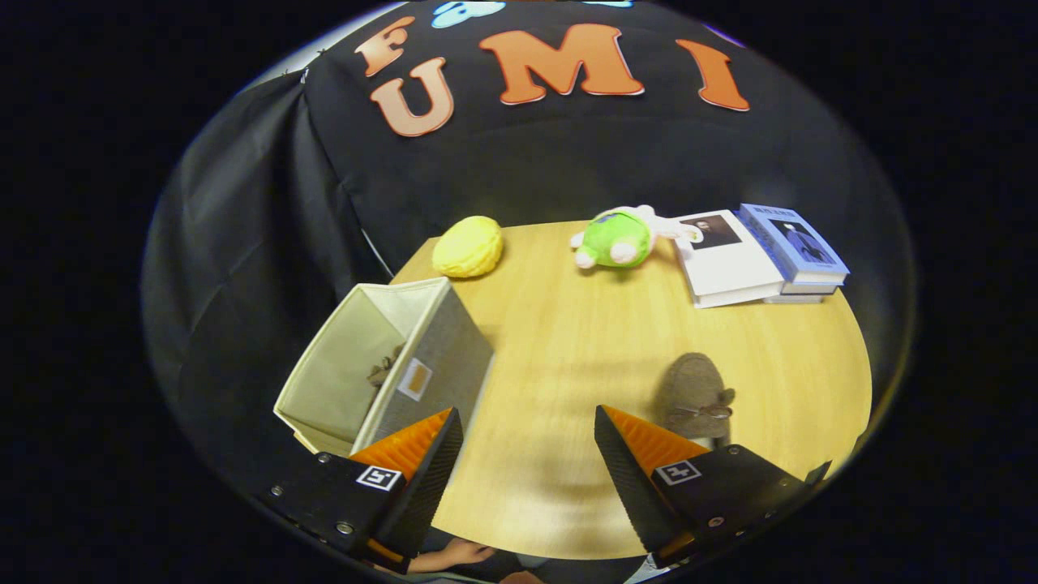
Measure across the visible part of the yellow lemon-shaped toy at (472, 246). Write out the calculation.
Real size: about 14.5 cm
Endpoints: (435, 246), (502, 246)
Size in pixels = 502 - 435 = 67 px
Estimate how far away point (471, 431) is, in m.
0.32
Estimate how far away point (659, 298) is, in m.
0.41
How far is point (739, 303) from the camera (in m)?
0.34
